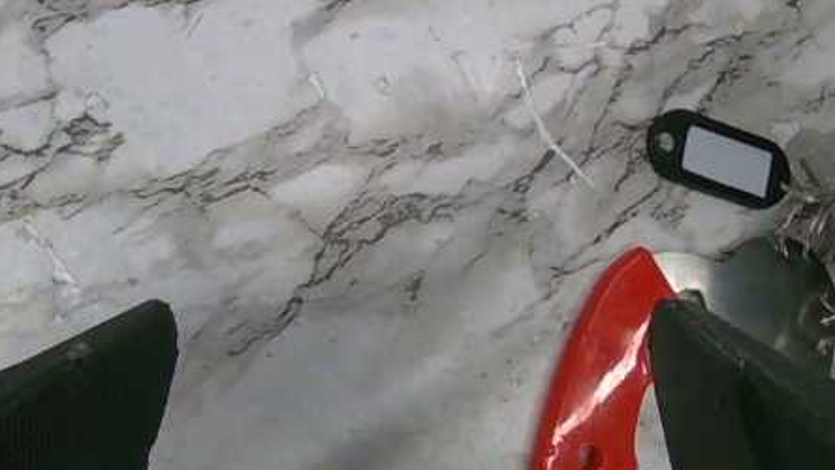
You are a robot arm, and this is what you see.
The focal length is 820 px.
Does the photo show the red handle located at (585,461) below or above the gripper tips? below
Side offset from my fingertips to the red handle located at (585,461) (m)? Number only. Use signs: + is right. 0.043
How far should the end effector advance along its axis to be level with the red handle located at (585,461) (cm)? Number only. 0.7
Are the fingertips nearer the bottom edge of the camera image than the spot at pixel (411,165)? yes
